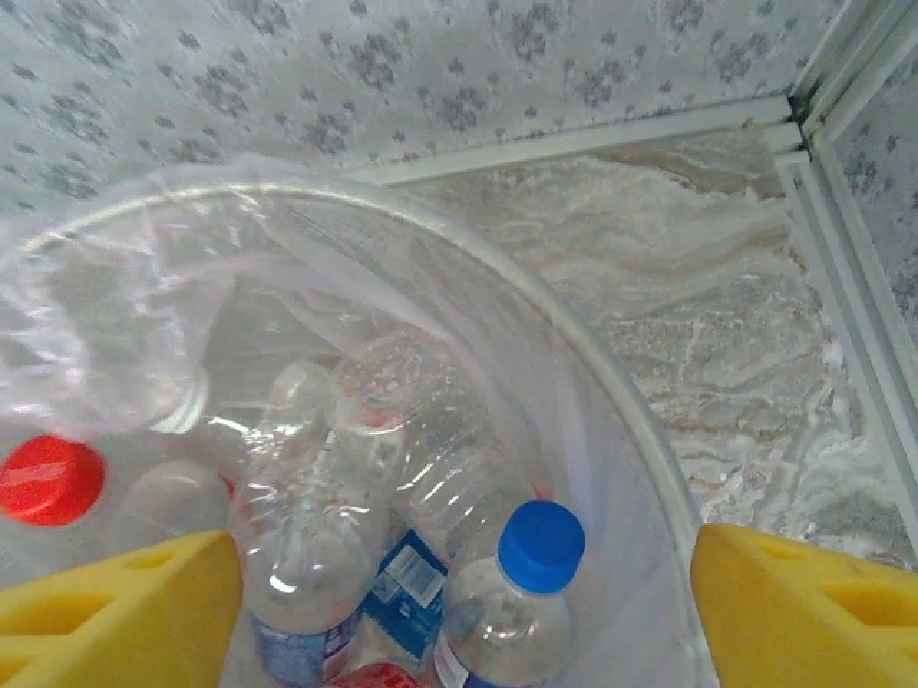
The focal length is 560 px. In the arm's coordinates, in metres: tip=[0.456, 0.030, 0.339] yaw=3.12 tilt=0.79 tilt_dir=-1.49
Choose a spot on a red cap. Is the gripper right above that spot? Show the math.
Red cap: at (52, 479)
Spot straight below the gripper: (501, 550)
Offset right in the picture ≈ -0.147 m
Offset up in the picture ≈ 0.025 m
Picture right, in the arm's axes = (cos(yaw), sin(yaw)) = (cos(3.12), sin(3.12)) = (-1.000, 0.022)
Picture up, in the arm's axes = (-sin(yaw), cos(yaw)) = (-0.022, -1.000)
Move = offset right × picture right + offset up × picture up = -0.147 × (-1.000, 0.022) + 0.025 × (-0.022, -1.000) = (0.146, -0.028) m
Goal = tip + move = (0.456, 0.030) + (0.146, -0.028) = (0.602, 0.002) m
Distance to move = √(0.146² + (-0.028)²) = 0.149 m
Lined up (within 0.02 m)? 0.149 ≥ 0.02, so no
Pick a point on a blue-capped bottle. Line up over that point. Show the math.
Blue-capped bottle: at (508, 624)
Spot straight below the gripper: (501, 550)
Offset right in the picture ≈ 0.001 m
Offset up in the picture ≈ -0.027 m
Picture right, in the arm's axes = (cos(yaw), sin(yaw)) = (cos(3.12), sin(3.12)) = (-1.000, 0.022)
Picture up, in the arm's axes = (-sin(yaw), cos(yaw)) = (-0.022, -1.000)
Move = offset right × picture right + offset up × picture up = 0.001 × (-1.000, 0.022) + (-0.027) × (-0.022, -1.000) = (0.000, 0.027) m
Goal = tip + move = (0.456, 0.030) + (0.000, 0.027) = (0.456, 0.057) m
Distance to move = √(0.000² + 0.027²) = 0.027 m
Lined up already (within 0.02 m)? 0.027 ≥ 0.02, so no
